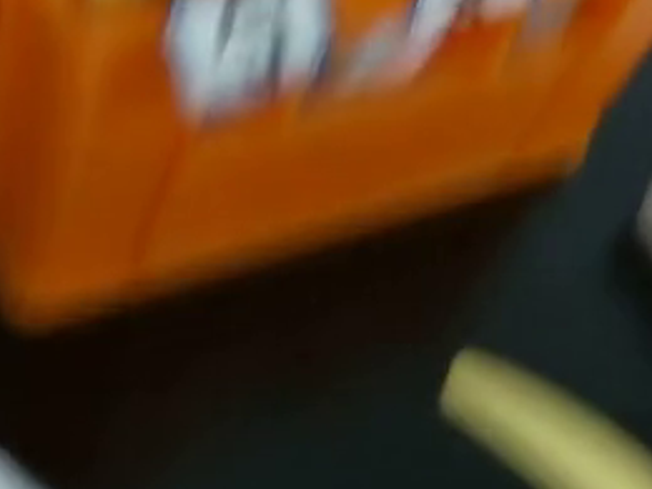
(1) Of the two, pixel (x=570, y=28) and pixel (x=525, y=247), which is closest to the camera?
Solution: Pixel (x=570, y=28)
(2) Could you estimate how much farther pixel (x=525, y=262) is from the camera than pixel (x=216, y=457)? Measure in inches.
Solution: Around 2.7 inches
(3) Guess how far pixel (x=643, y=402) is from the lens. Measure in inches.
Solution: Around 18.2 inches
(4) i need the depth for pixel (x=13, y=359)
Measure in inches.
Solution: Around 16.3 inches
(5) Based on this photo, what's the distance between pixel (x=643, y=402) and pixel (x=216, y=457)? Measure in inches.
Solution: Around 5.3 inches
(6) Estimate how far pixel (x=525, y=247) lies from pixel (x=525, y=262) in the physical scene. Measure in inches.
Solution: Around 0.2 inches
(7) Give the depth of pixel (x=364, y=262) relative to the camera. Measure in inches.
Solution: Around 18.3 inches
